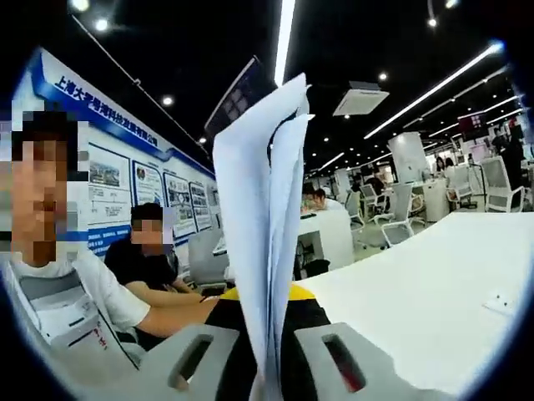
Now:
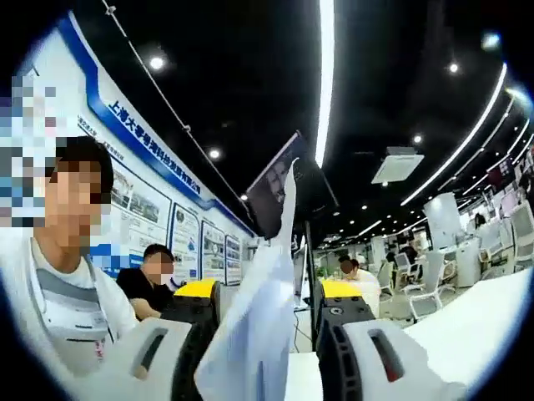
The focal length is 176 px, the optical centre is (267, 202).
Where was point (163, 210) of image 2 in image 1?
[123, 172]
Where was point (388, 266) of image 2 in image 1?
[355, 196]
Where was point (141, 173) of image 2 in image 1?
[95, 140]
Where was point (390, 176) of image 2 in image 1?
[352, 109]
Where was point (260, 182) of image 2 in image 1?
[217, 117]
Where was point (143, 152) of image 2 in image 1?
[95, 118]
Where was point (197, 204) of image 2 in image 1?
[156, 157]
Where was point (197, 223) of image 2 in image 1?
[159, 176]
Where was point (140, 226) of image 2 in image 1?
[103, 195]
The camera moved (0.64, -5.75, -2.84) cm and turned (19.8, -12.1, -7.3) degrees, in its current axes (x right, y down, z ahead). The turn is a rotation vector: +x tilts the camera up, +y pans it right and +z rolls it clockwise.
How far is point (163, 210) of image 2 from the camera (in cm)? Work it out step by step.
Same point in image 1: (123, 172)
Lens distortion: too large to triangulate
Estimated depth: about 184.3 cm
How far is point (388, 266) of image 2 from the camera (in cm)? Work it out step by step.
Same point in image 1: (355, 196)
Lens distortion: too large to triangulate
Estimated depth: about 209.6 cm
